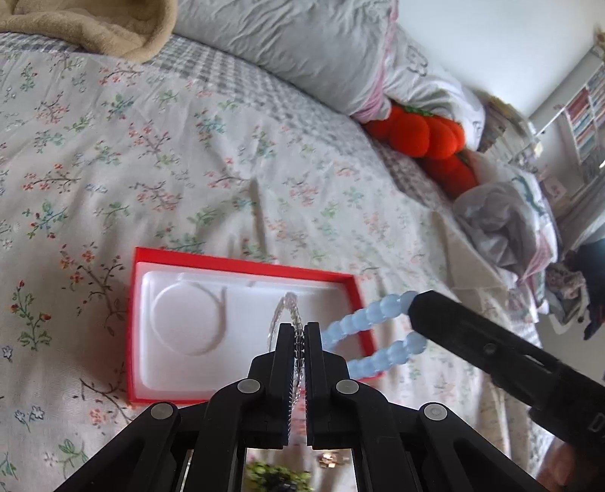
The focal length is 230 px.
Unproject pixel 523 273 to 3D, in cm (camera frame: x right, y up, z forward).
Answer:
(61.3, -5.3, 59.2)

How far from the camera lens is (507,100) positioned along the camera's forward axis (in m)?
0.939

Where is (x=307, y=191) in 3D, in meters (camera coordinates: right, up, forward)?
(0.007, 0.094, 0.407)

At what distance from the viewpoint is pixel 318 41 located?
0.493 m

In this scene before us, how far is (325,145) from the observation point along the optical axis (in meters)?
0.443

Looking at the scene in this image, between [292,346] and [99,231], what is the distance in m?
0.194

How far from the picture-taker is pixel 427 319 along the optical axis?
0.340 ft

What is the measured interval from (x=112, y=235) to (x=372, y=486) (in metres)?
0.239

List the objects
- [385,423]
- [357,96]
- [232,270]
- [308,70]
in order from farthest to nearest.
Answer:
[357,96]
[308,70]
[232,270]
[385,423]

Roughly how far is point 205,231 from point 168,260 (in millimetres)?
93

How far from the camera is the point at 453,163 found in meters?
0.755

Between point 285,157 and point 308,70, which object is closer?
point 285,157

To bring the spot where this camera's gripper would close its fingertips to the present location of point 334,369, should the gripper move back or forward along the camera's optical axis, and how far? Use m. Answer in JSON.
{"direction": "back", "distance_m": 0.041}

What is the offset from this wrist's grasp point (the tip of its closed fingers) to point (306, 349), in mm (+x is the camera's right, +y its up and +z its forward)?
(2, -1, -30)

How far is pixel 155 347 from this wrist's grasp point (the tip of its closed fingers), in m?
0.093

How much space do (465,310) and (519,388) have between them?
4.1cm

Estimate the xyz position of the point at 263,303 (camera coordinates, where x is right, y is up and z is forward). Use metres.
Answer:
(-0.029, -0.037, 0.204)

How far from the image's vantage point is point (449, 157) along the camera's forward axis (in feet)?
2.453

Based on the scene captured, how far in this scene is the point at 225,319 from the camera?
0.601ft

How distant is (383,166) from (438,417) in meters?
0.614

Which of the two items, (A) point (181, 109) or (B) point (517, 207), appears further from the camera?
(B) point (517, 207)

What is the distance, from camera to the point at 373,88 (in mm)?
587

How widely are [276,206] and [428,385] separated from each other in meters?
0.305

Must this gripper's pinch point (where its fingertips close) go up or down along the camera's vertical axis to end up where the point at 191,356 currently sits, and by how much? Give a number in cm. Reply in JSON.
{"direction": "down", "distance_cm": 3.0}

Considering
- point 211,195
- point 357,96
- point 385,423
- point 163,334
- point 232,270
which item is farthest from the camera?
point 357,96

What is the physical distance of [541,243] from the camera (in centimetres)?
55.6
